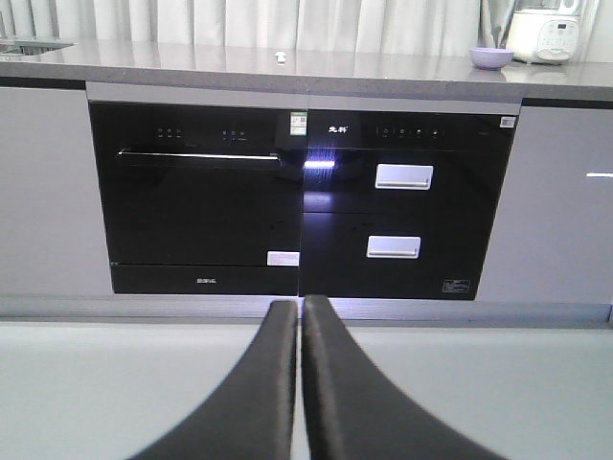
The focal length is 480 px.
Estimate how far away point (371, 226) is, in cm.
146.9
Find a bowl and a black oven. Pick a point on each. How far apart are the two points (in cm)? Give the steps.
Bowl: at (486, 57), depth ≈ 146.4 cm
Black oven: at (201, 182), depth ≈ 137.9 cm
Difference in the image plane ≈ 92.9 cm
Depth difference = 146.4 - 137.9 = 8.5 cm
Straight-line distance = sqrt(difference in the image plane^2 + depth difference^2) = sqrt(92.9^2 + 8.5^2) = 93.3 cm
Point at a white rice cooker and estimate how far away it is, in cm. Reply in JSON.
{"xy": [543, 33], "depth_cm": 163.4}
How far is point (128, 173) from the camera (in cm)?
135.7
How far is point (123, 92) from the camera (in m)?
1.264
